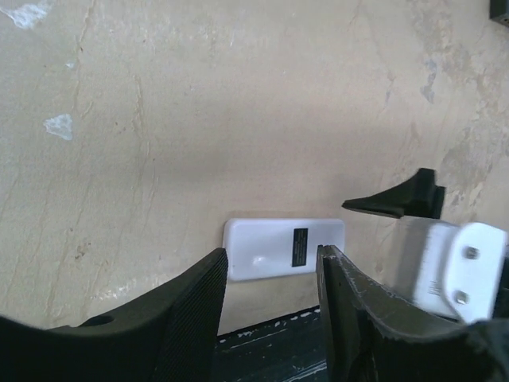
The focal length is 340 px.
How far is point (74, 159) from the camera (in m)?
0.232
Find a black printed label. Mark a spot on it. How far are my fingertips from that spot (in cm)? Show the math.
Where the fingertips would meet: pixel (276, 250), depth ≈ 14.8 cm
Black printed label: pixel (300, 248), depth ≈ 32.7 cm
Forward = object depth − fingertip depth = 32.7 − 14.8 = 17.9 cm
Right of the fingertips ≈ 1.3 cm
Down from the fingertips ≈ 2.8 cm
Distance = √(forward² + right² + down²) = √(17.9² + 1.3² + 2.8²) = 18.2 cm
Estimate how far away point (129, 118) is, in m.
0.250
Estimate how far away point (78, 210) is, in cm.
23.6
